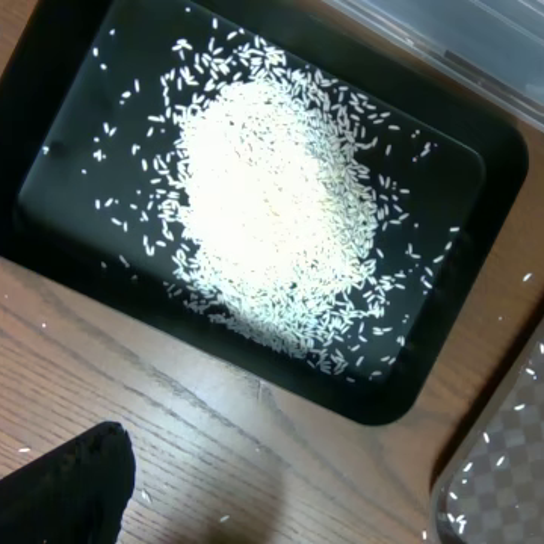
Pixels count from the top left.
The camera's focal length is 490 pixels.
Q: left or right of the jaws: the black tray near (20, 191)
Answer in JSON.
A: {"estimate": "left"}
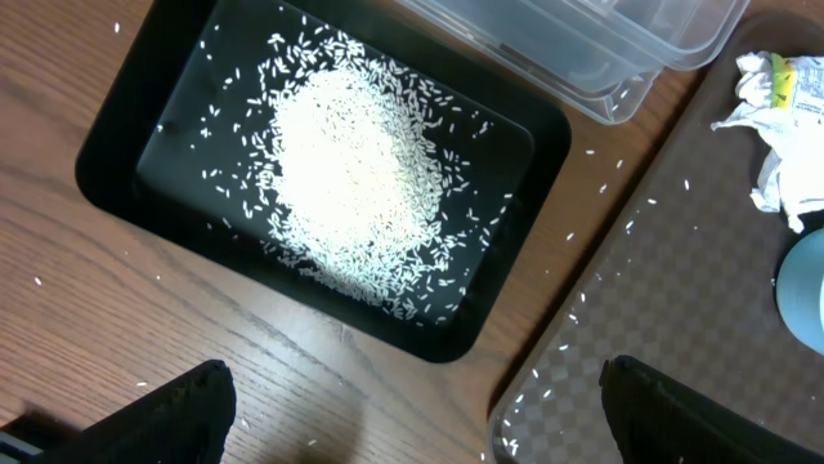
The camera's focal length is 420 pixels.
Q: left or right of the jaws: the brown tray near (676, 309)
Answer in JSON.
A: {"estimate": "right"}
